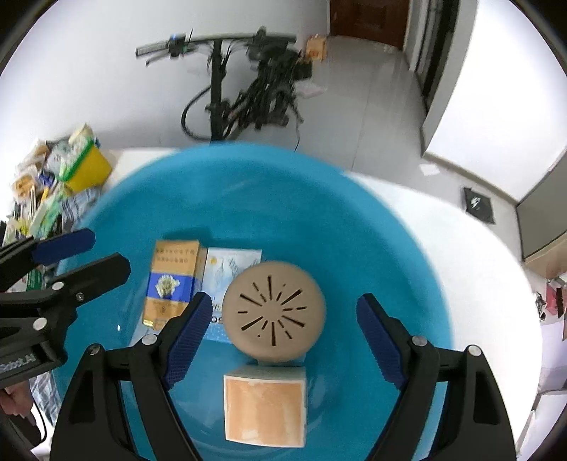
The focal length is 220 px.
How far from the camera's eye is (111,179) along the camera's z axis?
0.324 m

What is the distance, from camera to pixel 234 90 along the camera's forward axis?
1.131 m

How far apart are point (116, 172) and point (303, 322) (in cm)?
43.7

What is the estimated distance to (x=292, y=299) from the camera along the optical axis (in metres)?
0.152

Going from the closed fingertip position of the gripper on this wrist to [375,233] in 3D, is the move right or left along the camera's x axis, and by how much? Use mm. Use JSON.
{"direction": "right", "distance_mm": 57}

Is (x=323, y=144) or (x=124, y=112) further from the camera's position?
(x=323, y=144)

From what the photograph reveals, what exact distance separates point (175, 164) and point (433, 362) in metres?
0.221

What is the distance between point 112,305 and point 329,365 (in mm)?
238

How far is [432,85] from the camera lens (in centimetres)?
130.2

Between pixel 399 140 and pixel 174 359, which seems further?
pixel 399 140

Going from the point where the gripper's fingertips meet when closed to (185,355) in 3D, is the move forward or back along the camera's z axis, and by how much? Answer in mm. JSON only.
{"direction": "back", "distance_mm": 56}

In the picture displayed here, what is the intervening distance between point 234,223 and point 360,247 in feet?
0.409

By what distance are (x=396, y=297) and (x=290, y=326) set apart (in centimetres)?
7.4

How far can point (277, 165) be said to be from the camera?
157 millimetres

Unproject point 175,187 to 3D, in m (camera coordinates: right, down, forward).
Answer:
(-0.102, -0.048, 0.187)

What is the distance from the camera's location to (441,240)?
0.713 ft

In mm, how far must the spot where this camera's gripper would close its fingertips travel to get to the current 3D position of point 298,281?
31

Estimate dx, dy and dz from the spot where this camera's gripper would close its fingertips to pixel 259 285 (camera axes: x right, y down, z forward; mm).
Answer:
(-18, 0, 30)

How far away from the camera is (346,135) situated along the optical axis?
4.231ft

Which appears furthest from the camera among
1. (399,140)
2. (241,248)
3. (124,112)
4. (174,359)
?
(399,140)

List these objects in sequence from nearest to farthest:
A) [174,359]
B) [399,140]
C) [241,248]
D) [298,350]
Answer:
[174,359], [298,350], [241,248], [399,140]

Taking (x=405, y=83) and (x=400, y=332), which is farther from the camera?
(x=405, y=83)

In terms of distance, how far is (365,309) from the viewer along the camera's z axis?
0.099m

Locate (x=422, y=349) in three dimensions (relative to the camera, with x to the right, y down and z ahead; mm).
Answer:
(55, 44, 63)

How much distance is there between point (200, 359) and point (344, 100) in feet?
6.137

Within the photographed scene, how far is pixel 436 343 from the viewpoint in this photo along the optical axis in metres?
0.092

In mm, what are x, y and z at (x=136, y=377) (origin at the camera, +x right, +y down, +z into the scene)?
(-48, 46, 48)
